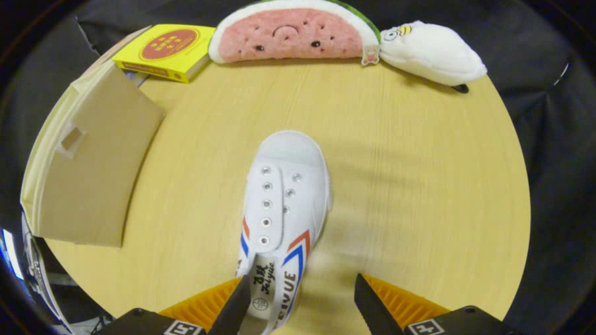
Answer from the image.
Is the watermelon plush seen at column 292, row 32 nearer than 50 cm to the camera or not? yes
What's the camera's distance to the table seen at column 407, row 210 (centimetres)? 21.0 cm from the camera.
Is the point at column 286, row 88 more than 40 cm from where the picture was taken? no
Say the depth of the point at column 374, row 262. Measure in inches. Maybe 7.3 in.
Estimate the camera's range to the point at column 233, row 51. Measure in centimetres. Roughly 28.1 cm from the viewpoint.
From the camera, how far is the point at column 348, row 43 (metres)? 0.266 m.
